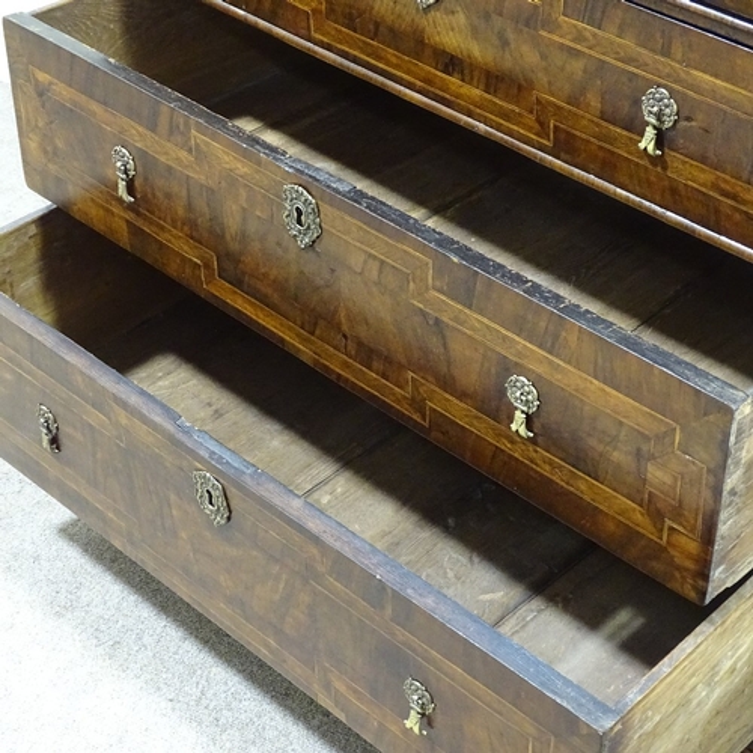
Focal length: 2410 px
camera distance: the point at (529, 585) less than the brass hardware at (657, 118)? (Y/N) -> N
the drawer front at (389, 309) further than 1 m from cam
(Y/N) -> Y
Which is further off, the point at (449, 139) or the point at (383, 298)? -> the point at (449, 139)
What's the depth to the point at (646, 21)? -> 2.08 m
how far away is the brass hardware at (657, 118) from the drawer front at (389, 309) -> 0.34 m
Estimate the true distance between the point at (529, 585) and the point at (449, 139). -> 0.51 m
